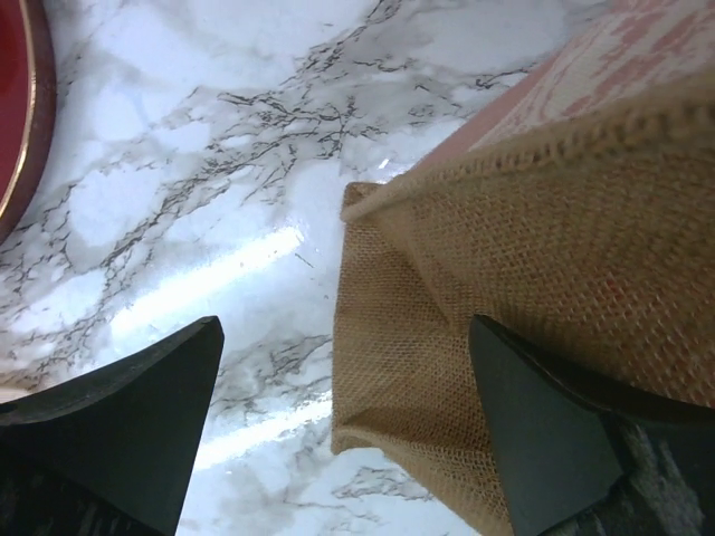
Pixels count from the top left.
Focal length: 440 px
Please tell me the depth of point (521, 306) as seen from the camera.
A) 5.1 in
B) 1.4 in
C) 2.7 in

A

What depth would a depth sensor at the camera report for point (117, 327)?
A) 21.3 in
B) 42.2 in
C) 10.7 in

C

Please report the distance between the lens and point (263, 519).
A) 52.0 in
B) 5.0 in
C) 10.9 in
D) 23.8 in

C

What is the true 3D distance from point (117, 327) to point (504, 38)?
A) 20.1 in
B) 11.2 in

B

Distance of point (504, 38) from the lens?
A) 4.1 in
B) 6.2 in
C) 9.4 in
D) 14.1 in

C

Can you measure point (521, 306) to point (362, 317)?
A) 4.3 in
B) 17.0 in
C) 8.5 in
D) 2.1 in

A

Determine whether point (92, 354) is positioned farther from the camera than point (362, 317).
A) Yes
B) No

A

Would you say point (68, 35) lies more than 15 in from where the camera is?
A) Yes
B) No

B

